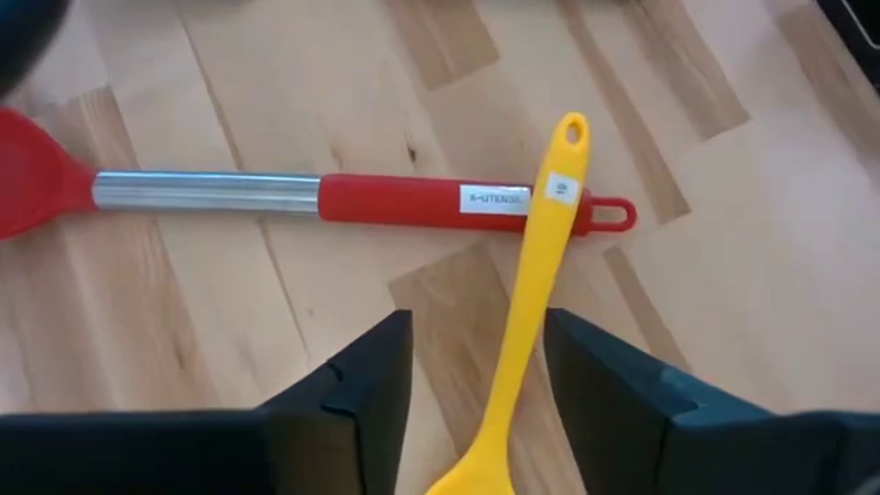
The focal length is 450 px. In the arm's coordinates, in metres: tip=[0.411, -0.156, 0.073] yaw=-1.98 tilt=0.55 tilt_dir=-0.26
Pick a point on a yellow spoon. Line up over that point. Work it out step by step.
Yellow spoon: at (525, 294)
Where the gripper would land: (485, 334)
Gap right in the picture ≈ 0.016 m
Gap up in the picture ≈ 0.014 m
Picture right, in the arm's axes = (cos(yaw), sin(yaw)) = (cos(-1.98), sin(-1.98)) = (-0.398, -0.917)
Picture up, in the arm's axes = (-sin(yaw), cos(yaw)) = (0.917, -0.398)
Move = gap right × picture right + gap up × picture up = 0.016 × (-0.398, -0.917) + 0.014 × (0.917, -0.398) = (0.006, -0.020) m
New position = tip + move = (0.411, -0.156) + (0.006, -0.020) = (0.417, -0.176) m
Distance to move = √(0.006² + (-0.020)²) = 0.021 m
Lined up to begin with (within 0.02 m)? 0.021 ≥ 0.02, so no
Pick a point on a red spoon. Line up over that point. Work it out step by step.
Red spoon: at (414, 195)
Where the gripper would land: (485, 334)
Gap right in the picture ≈ -0.027 m
Gap up in the picture ≈ 0.056 m
Picture right, in the arm's axes = (cos(yaw), sin(yaw)) = (cos(-1.98), sin(-1.98)) = (-0.398, -0.917)
Picture up, in the arm's axes = (-sin(yaw), cos(yaw)) = (0.917, -0.398)
Move = gap right × picture right + gap up × picture up = -0.027 × (-0.398, -0.917) + 0.056 × (0.917, -0.398) = (0.062, 0.002) m
New position = tip + move = (0.411, -0.156) + (0.062, 0.002) = (0.473, -0.154) m
Distance to move = √(0.062² + 0.002²) = 0.062 m
Lined up to begin with (within 0.02 m)? 0.062 ≥ 0.02, so no
